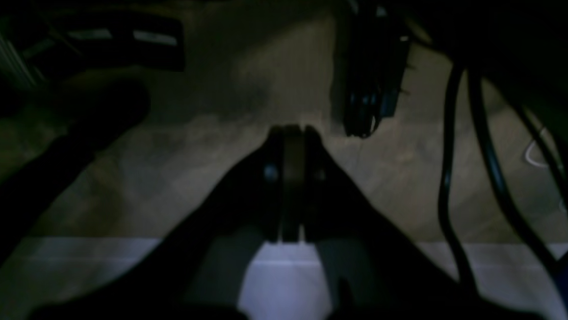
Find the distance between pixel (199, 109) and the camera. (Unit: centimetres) About 71.7 centimetres
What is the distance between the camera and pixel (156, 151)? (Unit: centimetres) About 82.6 centimetres
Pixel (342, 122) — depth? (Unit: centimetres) About 71.0 centimetres
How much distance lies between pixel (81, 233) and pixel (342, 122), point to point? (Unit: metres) About 1.172 metres
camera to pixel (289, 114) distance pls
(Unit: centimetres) About 70.7 centimetres
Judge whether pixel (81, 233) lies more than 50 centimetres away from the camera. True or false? True
